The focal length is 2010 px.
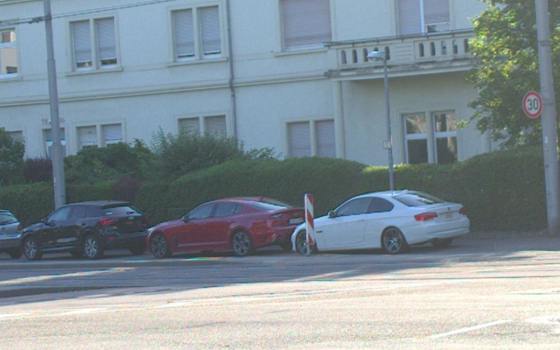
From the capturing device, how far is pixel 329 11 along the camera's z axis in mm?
70614

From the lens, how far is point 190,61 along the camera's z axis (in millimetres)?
72859

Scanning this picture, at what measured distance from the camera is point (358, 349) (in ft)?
52.8

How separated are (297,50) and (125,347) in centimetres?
5404

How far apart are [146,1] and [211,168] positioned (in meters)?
19.6

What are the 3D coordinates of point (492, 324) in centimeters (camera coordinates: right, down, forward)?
(188, 131, 1778)

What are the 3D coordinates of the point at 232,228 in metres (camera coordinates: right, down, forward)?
(-1.17, 1.31, 49.40)

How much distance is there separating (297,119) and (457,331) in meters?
53.8

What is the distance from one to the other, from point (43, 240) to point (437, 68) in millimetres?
17458

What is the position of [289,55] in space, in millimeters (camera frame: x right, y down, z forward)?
(353, -4198, 71080)

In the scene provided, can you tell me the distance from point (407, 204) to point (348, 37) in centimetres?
2596

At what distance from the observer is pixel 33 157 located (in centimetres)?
6320

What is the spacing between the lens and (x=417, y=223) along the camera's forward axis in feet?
147

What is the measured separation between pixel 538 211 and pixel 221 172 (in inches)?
434

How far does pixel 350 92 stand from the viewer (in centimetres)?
6817

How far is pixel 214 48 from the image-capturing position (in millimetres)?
72493

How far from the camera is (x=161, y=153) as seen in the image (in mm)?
60487

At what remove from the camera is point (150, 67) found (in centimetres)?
7377
